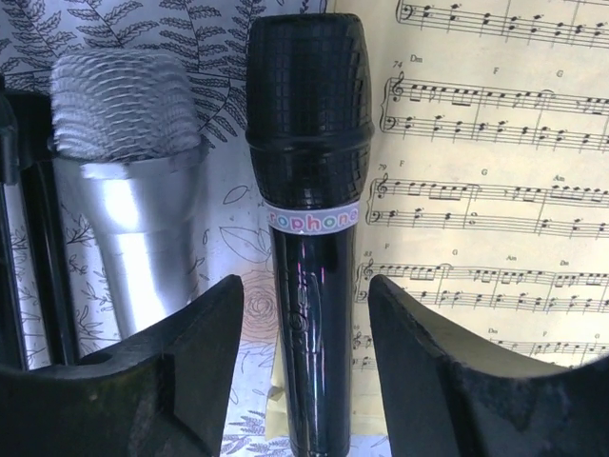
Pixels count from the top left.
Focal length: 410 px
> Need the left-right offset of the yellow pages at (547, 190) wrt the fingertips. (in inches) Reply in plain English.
Taken left-right from the claw, the yellow pages at (547, 190) is located 4.4 in to the right.
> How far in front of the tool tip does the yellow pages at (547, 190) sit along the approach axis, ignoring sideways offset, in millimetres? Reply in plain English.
Counting only the direction the gripper points, the yellow pages at (547, 190) is ahead of the jaw tips by 55 mm.
